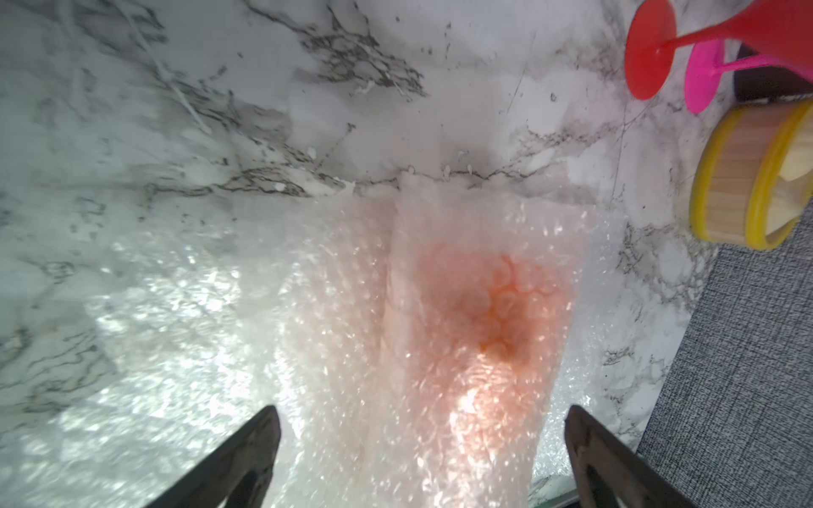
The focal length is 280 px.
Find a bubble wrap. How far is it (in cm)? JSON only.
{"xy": [314, 249], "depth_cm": 16.0}
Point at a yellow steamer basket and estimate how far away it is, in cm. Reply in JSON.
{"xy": [752, 189], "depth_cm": 31.0}
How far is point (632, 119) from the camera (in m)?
0.259
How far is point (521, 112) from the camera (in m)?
0.201
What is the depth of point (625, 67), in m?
0.236
